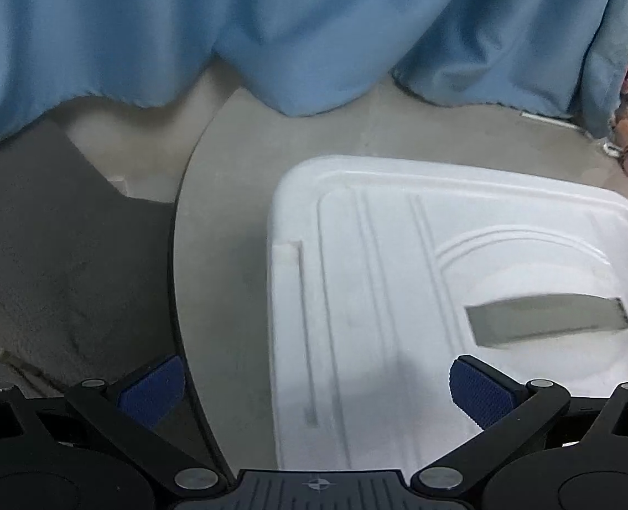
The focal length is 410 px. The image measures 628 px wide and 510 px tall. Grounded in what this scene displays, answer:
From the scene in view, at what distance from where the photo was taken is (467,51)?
2.004 ft

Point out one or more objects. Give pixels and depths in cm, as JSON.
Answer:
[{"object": "white plastic box lid", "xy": [436, 275], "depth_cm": 18.4}]

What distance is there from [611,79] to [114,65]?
0.922 m

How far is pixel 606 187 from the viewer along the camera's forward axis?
636mm

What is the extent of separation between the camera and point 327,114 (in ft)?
2.051

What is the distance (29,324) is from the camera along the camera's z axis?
1.726 ft

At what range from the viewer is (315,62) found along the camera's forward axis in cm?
56.6

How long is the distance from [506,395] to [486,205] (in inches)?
5.15

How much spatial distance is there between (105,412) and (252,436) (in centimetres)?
25.3

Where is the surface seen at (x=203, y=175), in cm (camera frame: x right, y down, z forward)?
(-13.7, -9.8, 50.0)

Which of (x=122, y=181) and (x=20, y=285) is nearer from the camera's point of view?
(x=20, y=285)

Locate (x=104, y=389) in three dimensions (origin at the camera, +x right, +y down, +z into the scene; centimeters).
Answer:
(-5.3, 3.4, 9.3)

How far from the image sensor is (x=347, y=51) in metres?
0.551

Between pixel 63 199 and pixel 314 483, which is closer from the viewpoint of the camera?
pixel 314 483

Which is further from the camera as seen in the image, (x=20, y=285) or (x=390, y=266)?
(x=20, y=285)

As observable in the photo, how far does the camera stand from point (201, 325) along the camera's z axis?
368mm

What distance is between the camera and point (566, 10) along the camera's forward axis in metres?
0.561

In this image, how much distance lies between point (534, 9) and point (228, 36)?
52.9cm
